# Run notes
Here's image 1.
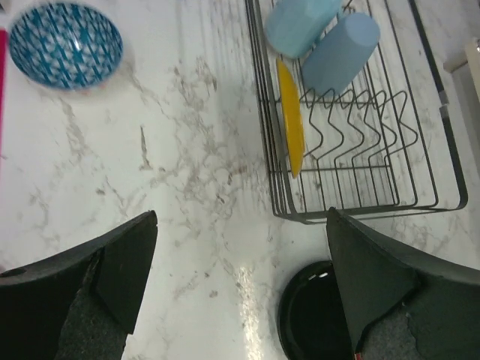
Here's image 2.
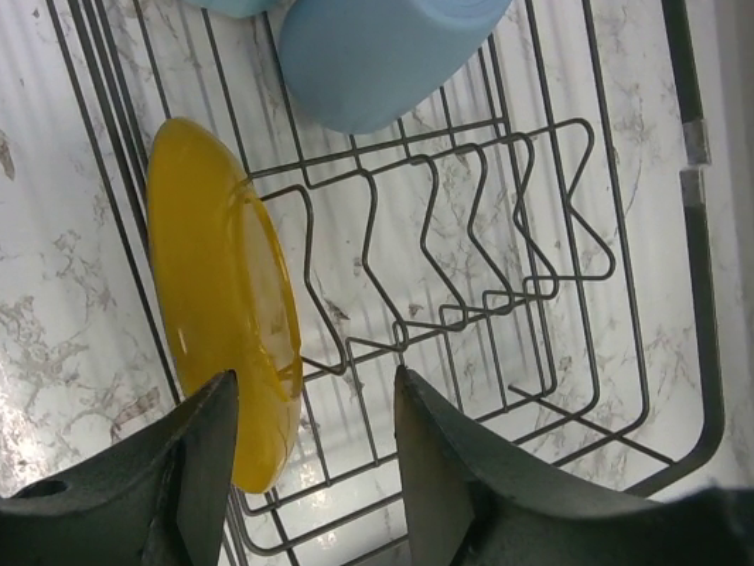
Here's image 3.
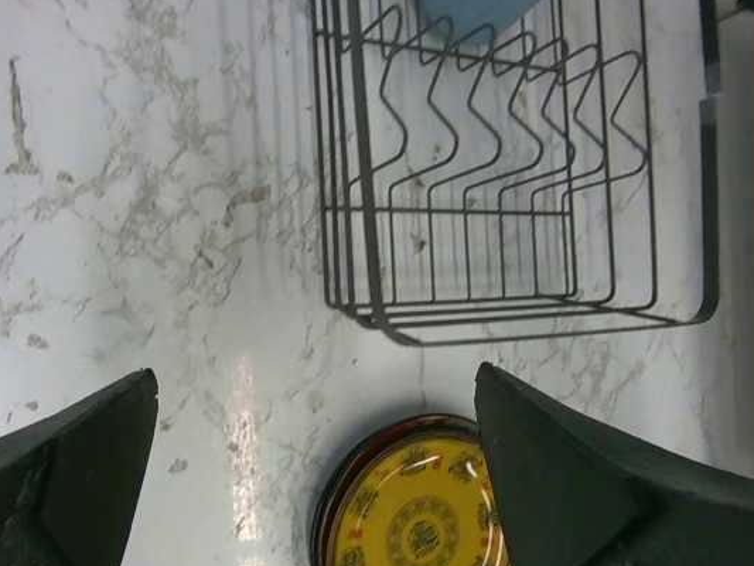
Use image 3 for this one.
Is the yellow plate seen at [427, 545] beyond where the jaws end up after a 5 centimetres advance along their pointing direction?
No
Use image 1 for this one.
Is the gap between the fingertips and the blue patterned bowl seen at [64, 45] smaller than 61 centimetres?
Yes
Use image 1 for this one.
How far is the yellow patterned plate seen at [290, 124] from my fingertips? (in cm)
18.4 centimetres
